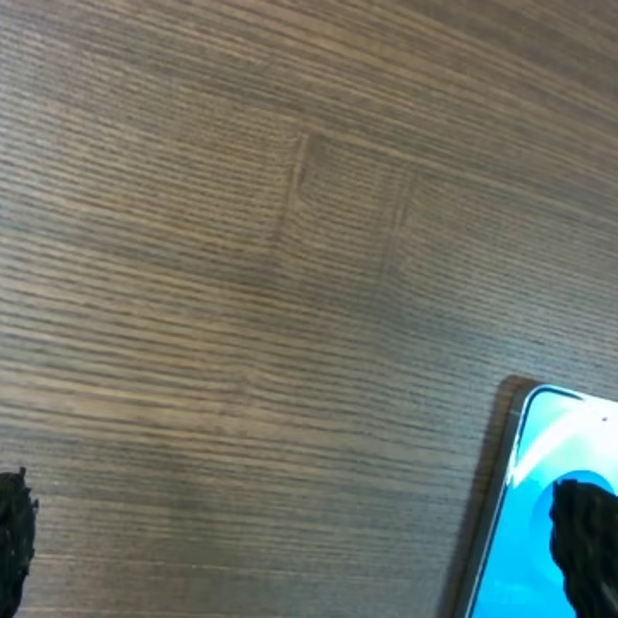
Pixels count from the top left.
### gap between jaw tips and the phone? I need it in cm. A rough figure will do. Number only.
15

